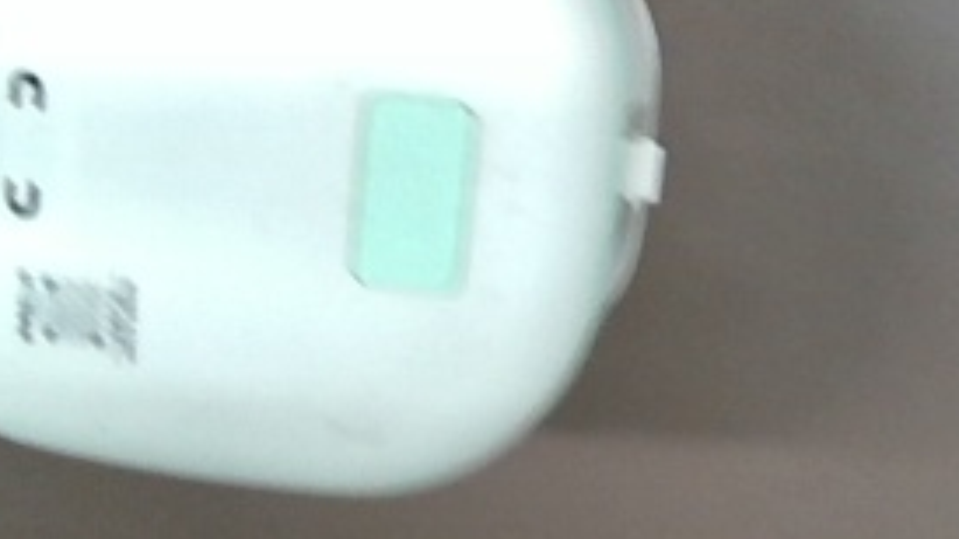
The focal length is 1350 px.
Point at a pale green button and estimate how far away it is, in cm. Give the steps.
Pixel: (418, 138)
Edges: (406, 292), (422, 96)
Span in pixels = √((422 - 406)² + (292 - 96)²) = 197 px
Real span ≈ 4.5 cm
Depth = focal length × real span / span in pixels = 1350 × 4.5 / 197 = 30.8 cm
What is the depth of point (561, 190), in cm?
31.3
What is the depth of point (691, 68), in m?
0.479
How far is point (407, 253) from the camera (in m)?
0.309
